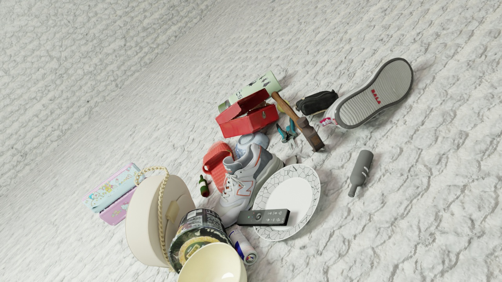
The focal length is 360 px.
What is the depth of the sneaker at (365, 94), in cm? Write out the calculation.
Edge pixels: (322, 125), (407, 61)
Actual size parallel to the image plane ≈ 26.2 cm
Size in the image = √((407 - 322)² + (125 - 61)²) = 106 px
Distance = focal length × actual size / size in the image = 360 × 26.2 / 106 = 89.0 cm
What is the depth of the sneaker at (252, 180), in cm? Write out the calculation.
Edge pixels: (279, 158), (224, 227)
Actual size parallel to the image plane ≈ 21.9 cm
Size in the image = √((279 - 224)² + (227 - 158)²) = 88 px
Distance = focal length × actual size / size in the image = 360 × 21.9 / 88 = 89.6 cm
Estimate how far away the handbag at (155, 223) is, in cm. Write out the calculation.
Edge pixels: (165, 167), (145, 264)
Actual size parallel to the image plane ≈ 24.2 cm
Size in the image = √((165 - 145)² + (264 - 167)²) = 99 px
Distance = focal length × actual size / size in the image = 360 × 24.2 / 99 = 88.0 cm
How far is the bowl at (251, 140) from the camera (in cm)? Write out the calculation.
Edge pixels: (234, 149), (268, 137)
Actual size parallel to the image plane ≈ 10.6 cm
Size in the image = √((268 - 234)² + (149 - 137)²) = 36 px
Distance = focal length × actual size / size in the image = 360 × 10.6 / 36 = 106.0 cm
